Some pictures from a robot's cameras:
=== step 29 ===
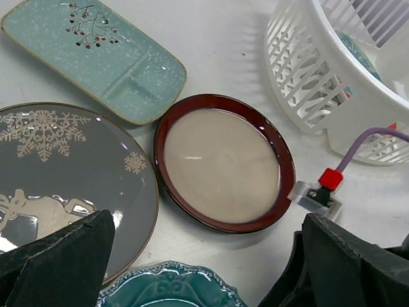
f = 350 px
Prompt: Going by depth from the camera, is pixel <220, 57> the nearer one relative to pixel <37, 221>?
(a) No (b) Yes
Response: (a) No

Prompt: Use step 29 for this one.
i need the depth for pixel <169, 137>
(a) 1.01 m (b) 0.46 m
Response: (b) 0.46 m

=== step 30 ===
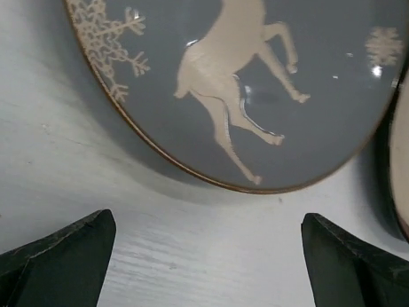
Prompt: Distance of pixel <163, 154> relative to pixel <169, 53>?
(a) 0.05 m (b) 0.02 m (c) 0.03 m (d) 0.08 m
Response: (a) 0.05 m

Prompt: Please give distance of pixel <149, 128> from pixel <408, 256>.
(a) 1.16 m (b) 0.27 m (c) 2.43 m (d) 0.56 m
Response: (b) 0.27 m

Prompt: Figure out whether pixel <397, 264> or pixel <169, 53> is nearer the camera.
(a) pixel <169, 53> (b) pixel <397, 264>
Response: (b) pixel <397, 264>

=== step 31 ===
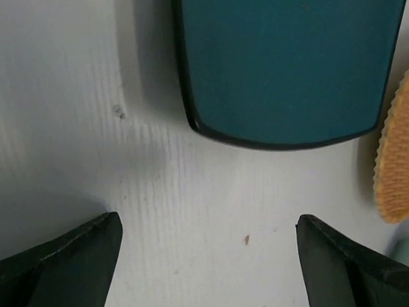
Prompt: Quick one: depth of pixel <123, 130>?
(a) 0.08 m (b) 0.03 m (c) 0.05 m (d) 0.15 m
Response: (d) 0.15 m

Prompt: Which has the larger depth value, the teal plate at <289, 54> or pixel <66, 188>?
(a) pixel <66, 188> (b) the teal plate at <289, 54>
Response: (b) the teal plate at <289, 54>

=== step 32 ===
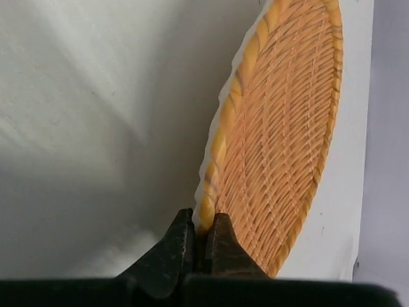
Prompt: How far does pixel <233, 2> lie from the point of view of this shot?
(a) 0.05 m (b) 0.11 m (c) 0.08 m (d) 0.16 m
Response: (d) 0.16 m

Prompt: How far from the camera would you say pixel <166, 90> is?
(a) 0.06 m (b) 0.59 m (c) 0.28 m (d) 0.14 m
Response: (d) 0.14 m

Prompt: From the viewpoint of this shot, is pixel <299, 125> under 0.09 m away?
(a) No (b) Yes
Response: (a) No

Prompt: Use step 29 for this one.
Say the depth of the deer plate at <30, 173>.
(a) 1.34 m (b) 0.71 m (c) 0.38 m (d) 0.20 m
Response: (c) 0.38 m

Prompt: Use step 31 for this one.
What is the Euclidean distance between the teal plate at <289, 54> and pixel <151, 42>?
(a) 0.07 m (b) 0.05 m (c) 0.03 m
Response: (a) 0.07 m

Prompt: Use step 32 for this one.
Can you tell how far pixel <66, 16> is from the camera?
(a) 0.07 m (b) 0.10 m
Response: (b) 0.10 m

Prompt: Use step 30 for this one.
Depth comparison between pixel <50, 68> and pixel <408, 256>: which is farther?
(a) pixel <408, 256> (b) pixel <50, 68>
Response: (a) pixel <408, 256>

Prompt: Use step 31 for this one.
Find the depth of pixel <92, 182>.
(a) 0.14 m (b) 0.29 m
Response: (a) 0.14 m

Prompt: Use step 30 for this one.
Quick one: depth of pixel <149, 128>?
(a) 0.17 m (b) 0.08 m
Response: (a) 0.17 m

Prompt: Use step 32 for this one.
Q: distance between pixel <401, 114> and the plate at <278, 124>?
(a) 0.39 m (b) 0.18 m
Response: (a) 0.39 m

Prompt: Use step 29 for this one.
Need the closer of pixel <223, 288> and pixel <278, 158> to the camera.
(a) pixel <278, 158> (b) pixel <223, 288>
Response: (b) pixel <223, 288>

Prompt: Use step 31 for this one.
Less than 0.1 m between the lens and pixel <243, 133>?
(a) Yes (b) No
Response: (b) No

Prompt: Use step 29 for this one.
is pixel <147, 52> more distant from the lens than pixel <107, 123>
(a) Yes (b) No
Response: (a) Yes

